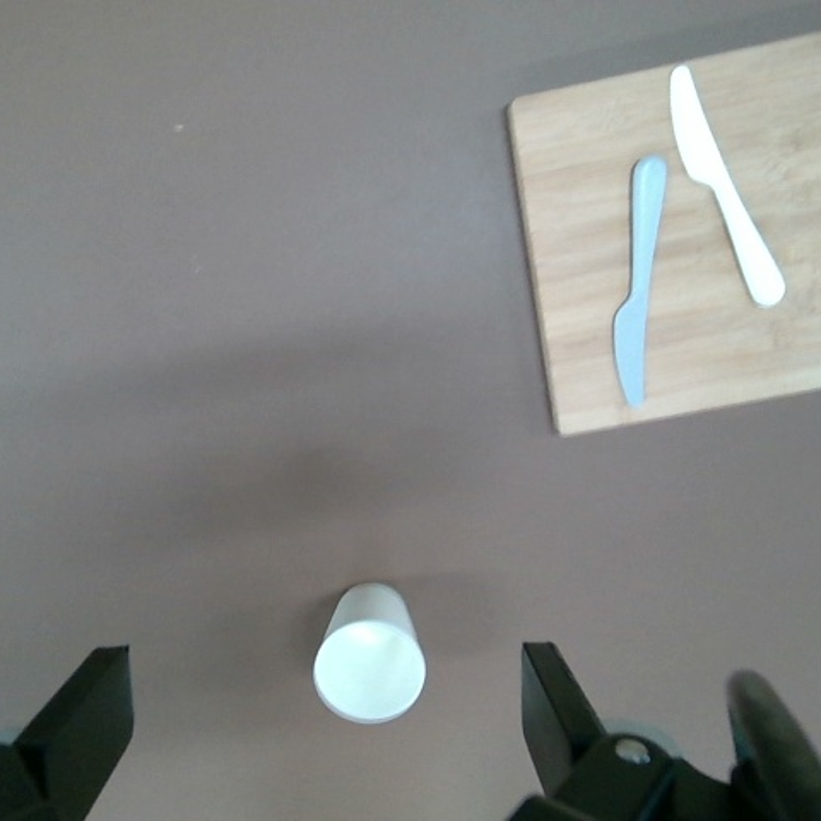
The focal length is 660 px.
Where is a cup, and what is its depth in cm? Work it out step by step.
Position in the image: (372, 666)
Endpoints: (326, 636), (424, 675)
Size in pixels = sqrt((424 - 326)^2 + (675 - 636)^2) = 105 px
Real size: about 7.2 cm
Distance from the camera = focal length * real size / size in pixels = 660 * 7.2 / 105 = 45.3 cm
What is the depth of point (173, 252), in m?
0.48
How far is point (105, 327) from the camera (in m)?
0.49
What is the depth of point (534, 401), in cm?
49.4
